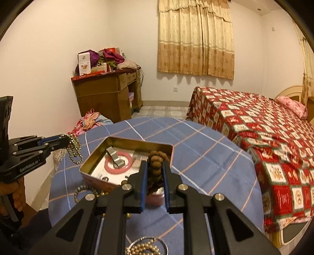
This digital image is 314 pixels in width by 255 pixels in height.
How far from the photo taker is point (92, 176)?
21.6cm

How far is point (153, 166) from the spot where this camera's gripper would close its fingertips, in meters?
0.025

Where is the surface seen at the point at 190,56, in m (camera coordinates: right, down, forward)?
(0.659, -1.378, 1.755)

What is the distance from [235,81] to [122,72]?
7.174 feet

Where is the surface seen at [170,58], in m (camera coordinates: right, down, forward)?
(0.316, -1.334, 1.839)

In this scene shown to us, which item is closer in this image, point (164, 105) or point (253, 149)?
point (253, 149)

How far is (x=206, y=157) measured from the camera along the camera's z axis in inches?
12.59

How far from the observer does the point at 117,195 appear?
6.4 cm

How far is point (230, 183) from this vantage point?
23.0 cm

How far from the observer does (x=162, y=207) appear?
20.8 centimetres

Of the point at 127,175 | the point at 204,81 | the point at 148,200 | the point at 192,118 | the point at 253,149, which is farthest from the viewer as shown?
the point at 204,81

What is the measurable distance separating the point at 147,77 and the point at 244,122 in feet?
6.630

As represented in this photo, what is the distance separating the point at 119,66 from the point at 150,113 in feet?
3.266

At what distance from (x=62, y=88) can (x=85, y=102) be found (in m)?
0.360

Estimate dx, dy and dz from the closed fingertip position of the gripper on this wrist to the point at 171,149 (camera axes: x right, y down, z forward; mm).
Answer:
(46, 3, 181)

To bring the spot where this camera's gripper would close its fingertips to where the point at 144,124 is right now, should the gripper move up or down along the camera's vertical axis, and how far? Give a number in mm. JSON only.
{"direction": "up", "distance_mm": 73}

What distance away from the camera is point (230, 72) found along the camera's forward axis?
1760 millimetres

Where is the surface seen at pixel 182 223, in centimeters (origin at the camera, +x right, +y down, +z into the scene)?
(5.3, 16.7, 17.3)

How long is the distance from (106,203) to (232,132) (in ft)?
1.988

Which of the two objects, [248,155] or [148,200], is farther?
[248,155]

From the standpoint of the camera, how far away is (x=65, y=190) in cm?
21.4

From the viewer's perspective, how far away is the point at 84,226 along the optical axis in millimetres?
38

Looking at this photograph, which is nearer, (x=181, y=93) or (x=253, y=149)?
(x=253, y=149)

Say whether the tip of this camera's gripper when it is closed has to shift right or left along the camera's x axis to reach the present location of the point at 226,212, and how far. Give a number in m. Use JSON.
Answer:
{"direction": "right", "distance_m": 0.040}

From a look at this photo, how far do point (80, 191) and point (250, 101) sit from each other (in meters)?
1.411

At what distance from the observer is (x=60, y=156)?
2.863 ft

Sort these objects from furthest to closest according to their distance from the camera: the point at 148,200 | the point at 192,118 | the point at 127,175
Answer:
1. the point at 192,118
2. the point at 127,175
3. the point at 148,200
